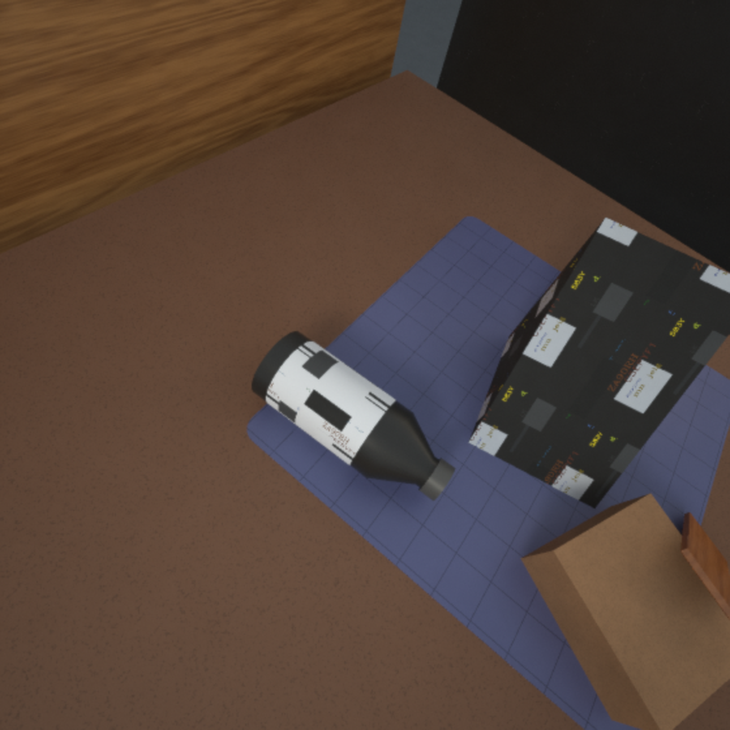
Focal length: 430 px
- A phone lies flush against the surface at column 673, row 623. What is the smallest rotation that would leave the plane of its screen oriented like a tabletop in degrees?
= 0
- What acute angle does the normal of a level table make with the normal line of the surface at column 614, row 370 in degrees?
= 50
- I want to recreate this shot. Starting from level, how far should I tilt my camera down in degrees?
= 59
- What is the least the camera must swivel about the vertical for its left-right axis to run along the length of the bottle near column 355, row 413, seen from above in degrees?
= 35
